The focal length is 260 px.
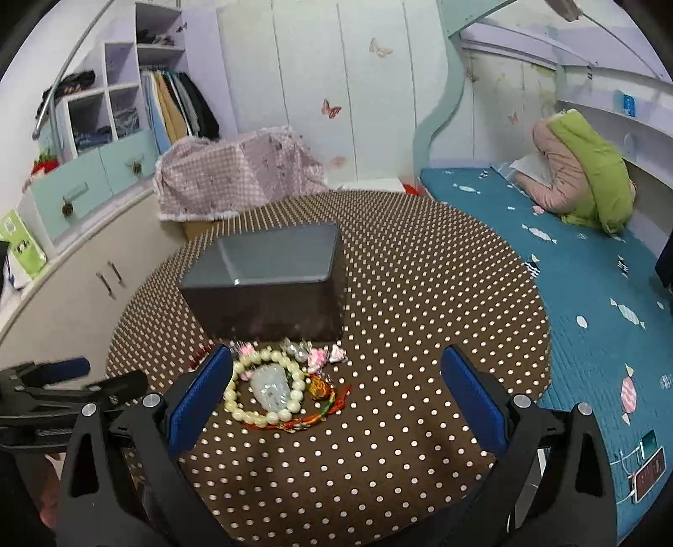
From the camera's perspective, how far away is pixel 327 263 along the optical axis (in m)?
0.201

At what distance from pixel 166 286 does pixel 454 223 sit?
45.5 centimetres

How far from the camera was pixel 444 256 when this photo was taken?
0.993 ft

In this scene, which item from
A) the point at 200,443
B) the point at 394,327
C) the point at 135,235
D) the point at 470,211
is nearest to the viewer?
the point at 200,443

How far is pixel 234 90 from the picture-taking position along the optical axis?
4.153 feet

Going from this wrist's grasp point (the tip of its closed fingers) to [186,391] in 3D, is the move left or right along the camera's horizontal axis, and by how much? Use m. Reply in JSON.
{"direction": "left", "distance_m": 0.052}

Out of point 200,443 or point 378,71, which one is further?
point 378,71

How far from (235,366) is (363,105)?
1604 mm

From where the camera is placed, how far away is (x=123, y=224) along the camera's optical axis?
76.7 centimetres

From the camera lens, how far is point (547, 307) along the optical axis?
52.5cm

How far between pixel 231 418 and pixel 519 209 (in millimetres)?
1312

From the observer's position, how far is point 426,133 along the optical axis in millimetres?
1378

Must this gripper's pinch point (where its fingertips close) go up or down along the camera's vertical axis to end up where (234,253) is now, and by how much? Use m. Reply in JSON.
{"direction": "up", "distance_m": 0.056}

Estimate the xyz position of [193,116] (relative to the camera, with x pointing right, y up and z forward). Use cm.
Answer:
(-82.6, 91.6, 113.3)

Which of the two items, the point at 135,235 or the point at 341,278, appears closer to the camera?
the point at 341,278

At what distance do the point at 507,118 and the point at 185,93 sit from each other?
2.012m

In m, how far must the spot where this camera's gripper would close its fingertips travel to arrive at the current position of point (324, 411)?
0.070

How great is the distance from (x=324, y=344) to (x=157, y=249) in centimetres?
110.3

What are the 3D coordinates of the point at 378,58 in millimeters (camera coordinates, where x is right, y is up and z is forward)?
(250, 1283, 1131)

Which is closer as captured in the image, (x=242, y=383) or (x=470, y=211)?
(x=242, y=383)

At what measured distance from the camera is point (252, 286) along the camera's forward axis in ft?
0.636

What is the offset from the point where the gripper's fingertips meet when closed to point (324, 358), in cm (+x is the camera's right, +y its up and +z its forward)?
(-1.1, -3.1, 7.4)

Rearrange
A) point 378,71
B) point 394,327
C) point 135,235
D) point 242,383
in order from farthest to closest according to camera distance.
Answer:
point 378,71, point 135,235, point 394,327, point 242,383

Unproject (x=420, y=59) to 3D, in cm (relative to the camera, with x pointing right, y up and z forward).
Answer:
(50.8, 128.7, 109.9)

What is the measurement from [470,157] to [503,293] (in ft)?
5.266

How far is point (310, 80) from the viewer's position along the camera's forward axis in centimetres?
125.2

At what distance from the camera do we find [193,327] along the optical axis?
0.870ft
